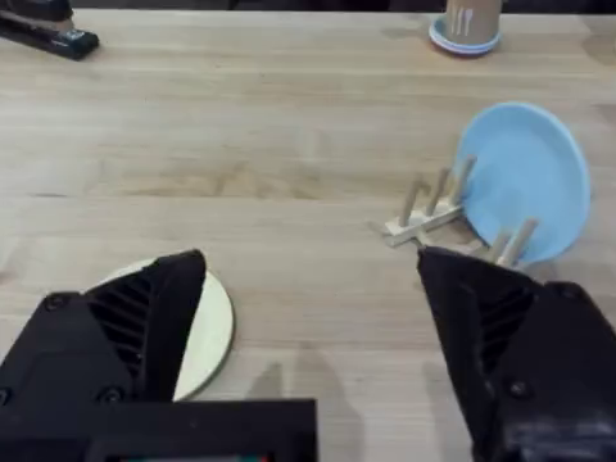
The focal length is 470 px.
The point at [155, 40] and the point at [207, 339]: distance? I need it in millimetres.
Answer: The point at [207, 339] lies at a distance from the point at [155, 40] of about 397 mm.
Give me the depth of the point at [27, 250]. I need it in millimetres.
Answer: The range from the camera to the point at [27, 250] is 380 mm.
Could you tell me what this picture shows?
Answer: It shows a robot gripper's view over a light wooden table, with a blue plate standing in a rack on the right and a pale plate lying flat on the left.
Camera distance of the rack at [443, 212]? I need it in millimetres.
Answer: The z-distance from the camera to the rack at [443, 212] is 380 mm.
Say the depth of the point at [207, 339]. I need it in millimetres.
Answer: The picture puts the point at [207, 339] at a depth of 329 mm.
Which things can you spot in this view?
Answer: I can see a blue plate in a wooden rack, a pale plate, a cup-like container, a black stapler and dark gripper fingers on a wooden table.
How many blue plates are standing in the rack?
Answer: There is one blue plate in the rack.
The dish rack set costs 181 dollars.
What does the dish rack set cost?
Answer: 181 dollars
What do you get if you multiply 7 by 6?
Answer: 42
